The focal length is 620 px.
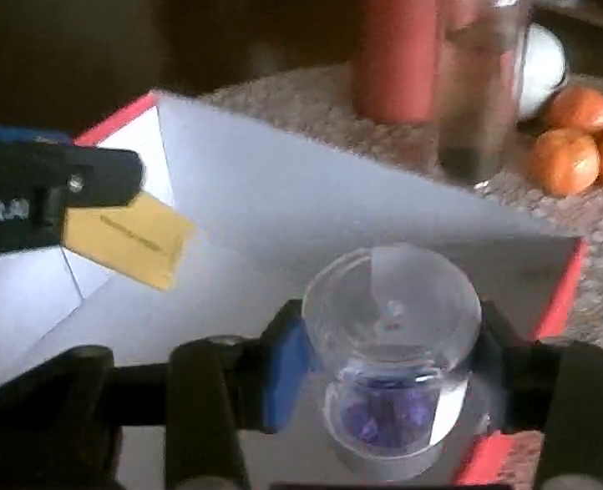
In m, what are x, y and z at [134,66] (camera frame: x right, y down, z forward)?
(-0.527, -0.533, 1.822)

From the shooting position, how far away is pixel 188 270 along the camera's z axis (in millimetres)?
417

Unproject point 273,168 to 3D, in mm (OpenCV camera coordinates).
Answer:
(-16, -44, 358)

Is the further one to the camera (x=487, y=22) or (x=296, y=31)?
(x=296, y=31)

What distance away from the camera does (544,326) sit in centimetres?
22.3

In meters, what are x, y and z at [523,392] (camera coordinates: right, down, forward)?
(0.035, 0.025, 0.095)

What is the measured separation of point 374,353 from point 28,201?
8.4 centimetres

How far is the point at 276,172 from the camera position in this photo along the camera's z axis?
359 mm

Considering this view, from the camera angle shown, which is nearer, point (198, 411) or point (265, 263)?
point (198, 411)

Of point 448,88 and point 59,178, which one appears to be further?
point 448,88

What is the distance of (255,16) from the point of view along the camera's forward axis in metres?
2.009

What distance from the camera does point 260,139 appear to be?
0.351 m

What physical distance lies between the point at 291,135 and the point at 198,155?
8.5 cm

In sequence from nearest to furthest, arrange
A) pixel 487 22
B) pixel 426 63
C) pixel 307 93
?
pixel 487 22 < pixel 426 63 < pixel 307 93

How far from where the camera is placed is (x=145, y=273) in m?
0.238

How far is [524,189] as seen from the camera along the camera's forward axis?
0.458 meters

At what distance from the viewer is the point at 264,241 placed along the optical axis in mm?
403

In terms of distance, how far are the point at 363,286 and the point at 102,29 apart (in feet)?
7.280

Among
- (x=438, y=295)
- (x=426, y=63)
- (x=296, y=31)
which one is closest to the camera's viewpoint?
(x=438, y=295)

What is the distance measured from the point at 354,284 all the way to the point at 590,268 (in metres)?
0.316

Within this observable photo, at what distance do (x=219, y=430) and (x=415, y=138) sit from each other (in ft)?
1.540

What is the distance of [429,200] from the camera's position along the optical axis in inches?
11.88

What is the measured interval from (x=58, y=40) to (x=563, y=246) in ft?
7.078
